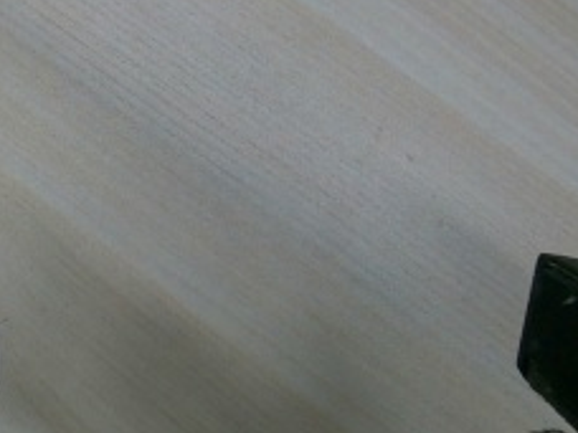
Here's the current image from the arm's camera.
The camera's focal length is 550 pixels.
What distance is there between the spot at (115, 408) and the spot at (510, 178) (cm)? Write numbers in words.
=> eleven centimetres
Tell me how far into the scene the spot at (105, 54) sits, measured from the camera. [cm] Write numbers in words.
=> thirteen centimetres
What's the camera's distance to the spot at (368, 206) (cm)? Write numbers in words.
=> fourteen centimetres
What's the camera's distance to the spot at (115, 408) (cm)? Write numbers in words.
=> twelve centimetres
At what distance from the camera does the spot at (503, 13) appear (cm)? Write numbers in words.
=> sixteen centimetres
